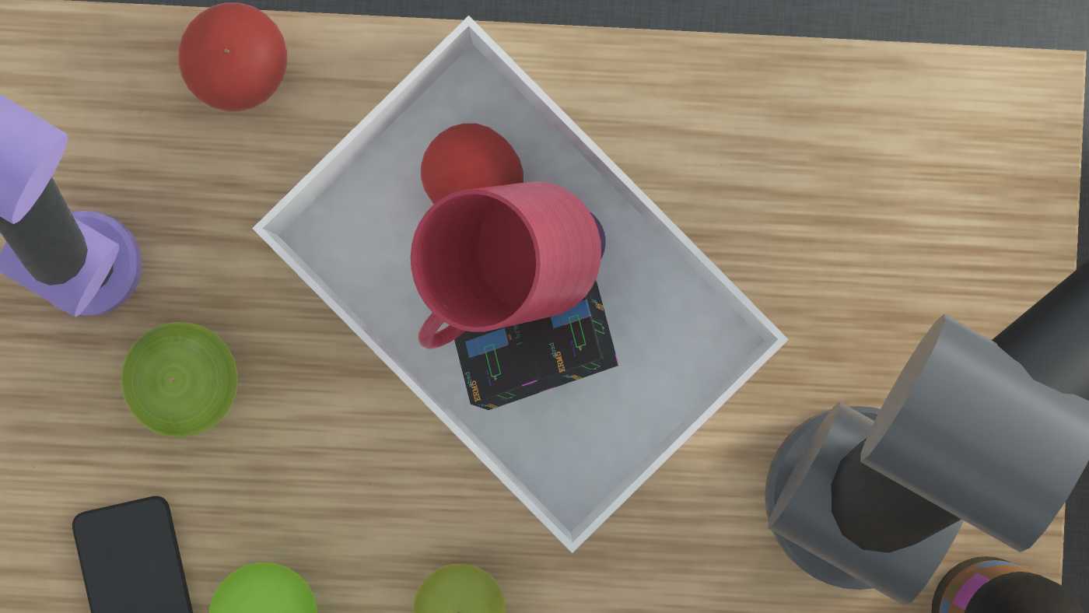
What's the straight distance from the mug at (498, 258) over to the surface at (60, 178)?
=> Approximately 0.32 meters
Give the 3D distance separating the surface at (723, 276) and the surface at (152, 533).
=> Approximately 0.44 meters
How far away from the viewer does the surface at (832, 452) sit?
=> Approximately 1.94 meters
what depth is the mug at (498, 258) at
=> Approximately 2.01 meters
Give me the depth of the surface at (888, 240).
=> Approximately 2.10 meters
At what distance from the camera does the surface at (152, 533) appear?
=> Approximately 2.09 meters
How much distance separates the camera from the surface at (723, 276)?
=> Approximately 1.98 meters
Depth of the surface at (556, 243) from the viewer?
=> Approximately 1.92 meters
